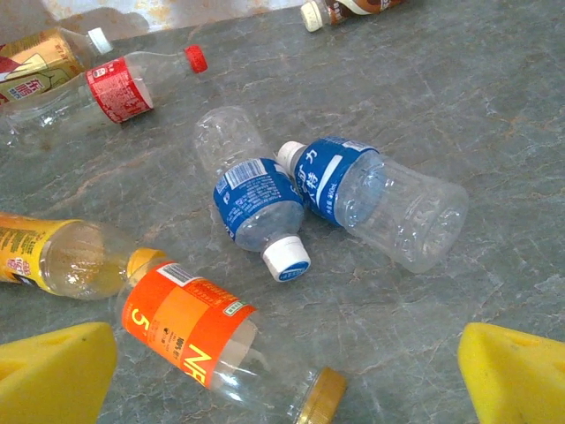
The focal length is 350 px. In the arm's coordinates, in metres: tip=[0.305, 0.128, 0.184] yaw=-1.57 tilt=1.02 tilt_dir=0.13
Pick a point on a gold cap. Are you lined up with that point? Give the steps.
Gold cap: at (320, 406)
Spot straight below the gripper: (329, 383)
Error right in the image ≈ -0.005 m
Error up in the image ≈ -0.012 m
Image right, in the arm's axes = (cos(yaw), sin(yaw)) = (cos(-1.57), sin(-1.57)) = (0.001, -1.000)
Image up, in the arm's axes = (-sin(yaw), cos(yaw)) = (1.000, 0.001)
Move = error right × image right + error up × image up = -0.005 × (0.001, -1.000) + (-0.012) × (1.000, 0.001) = (-0.012, 0.005) m
New position = tip + move = (0.305, 0.128) + (-0.012, 0.005) = (0.293, 0.133) m
Distance to move = √((-0.012)² + 0.005²) = 0.013 m
Lined up (within 0.02 m)? 0.013 < 0.02, so yes
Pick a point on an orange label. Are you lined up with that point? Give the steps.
Orange label: at (185, 317)
Spot straight below the gripper: (329, 383)
Error right in the image ≈ -0.086 m
Error up in the image ≈ 0.036 m
Image right, in the arm's axes = (cos(yaw), sin(yaw)) = (cos(-1.57), sin(-1.57)) = (0.001, -1.000)
Image up, in the arm's axes = (-sin(yaw), cos(yaw)) = (1.000, 0.001)
Move = error right × image right + error up × image up = -0.086 × (0.001, -1.000) + 0.036 × (1.000, 0.001) = (0.036, 0.086) m
New position = tip + move = (0.305, 0.128) + (0.036, 0.086) = (0.341, 0.214) m
Distance to move = √(0.036² + 0.086²) = 0.093 m
Lined up (within 0.02 m)? 0.093 ≥ 0.02, so no
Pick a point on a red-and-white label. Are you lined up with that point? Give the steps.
Red-and-white label: at (116, 93)
Spot straight below the gripper: (329, 383)
Error right in the image ≈ -0.210 m
Error up in the image ≈ 0.281 m
Image right, in the arm's axes = (cos(yaw), sin(yaw)) = (cos(-1.57), sin(-1.57)) = (0.001, -1.000)
Image up, in the arm's axes = (-sin(yaw), cos(yaw)) = (1.000, 0.001)
Move = error right × image right + error up × image up = -0.210 × (0.001, -1.000) + 0.281 × (1.000, 0.001) = (0.281, 0.210) m
New position = tip + move = (0.305, 0.128) + (0.281, 0.210) = (0.586, 0.338) m
Distance to move = √(0.281² + 0.210²) = 0.351 m
Lined up (within 0.02 m)? 0.351 ≥ 0.02, so no
